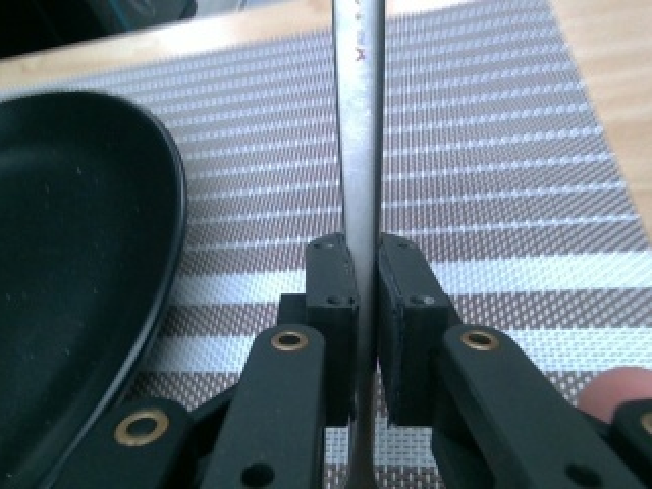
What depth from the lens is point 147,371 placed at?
134 millimetres

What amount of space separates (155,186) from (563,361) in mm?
134

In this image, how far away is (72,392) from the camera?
0.123 metres

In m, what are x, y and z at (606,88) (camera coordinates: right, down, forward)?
(0.103, -0.057, 0.162)

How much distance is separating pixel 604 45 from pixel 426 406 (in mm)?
172

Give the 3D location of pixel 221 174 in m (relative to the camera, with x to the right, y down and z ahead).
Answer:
(-0.043, -0.029, 0.182)

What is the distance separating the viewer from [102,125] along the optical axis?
0.591 ft

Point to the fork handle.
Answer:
(359, 123)

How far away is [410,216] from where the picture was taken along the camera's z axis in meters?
0.147

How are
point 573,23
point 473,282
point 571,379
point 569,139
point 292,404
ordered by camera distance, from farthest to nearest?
1. point 573,23
2. point 569,139
3. point 473,282
4. point 571,379
5. point 292,404

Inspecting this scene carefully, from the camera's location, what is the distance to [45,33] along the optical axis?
1082 mm

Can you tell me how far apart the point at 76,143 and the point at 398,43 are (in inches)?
5.99

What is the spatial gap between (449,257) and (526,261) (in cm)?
2.2

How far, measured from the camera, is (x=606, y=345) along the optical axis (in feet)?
0.360

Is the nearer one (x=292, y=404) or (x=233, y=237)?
(x=292, y=404)

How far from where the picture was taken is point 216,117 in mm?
207

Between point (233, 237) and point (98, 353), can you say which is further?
point (233, 237)

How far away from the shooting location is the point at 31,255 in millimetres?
165
